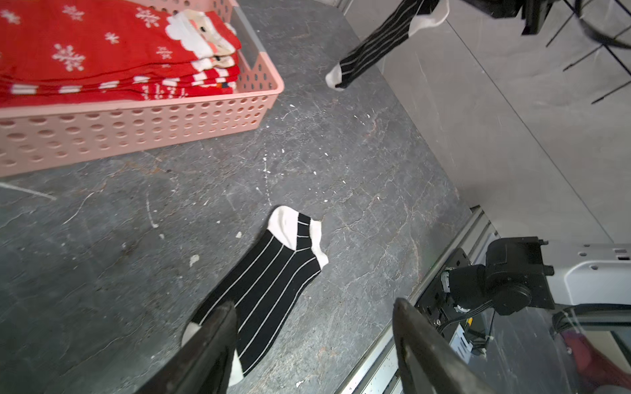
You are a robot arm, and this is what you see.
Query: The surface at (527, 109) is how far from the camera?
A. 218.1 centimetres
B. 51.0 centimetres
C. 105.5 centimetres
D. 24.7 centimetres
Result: B.
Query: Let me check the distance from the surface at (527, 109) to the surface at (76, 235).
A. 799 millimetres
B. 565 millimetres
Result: A.
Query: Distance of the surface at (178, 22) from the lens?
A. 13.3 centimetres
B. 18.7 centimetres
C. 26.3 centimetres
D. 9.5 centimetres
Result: C.
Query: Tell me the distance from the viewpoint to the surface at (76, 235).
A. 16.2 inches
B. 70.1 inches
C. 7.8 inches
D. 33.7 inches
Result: C.
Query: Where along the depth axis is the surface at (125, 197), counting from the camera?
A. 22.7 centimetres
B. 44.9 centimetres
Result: A.
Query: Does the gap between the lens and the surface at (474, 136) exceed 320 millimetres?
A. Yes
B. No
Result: A.
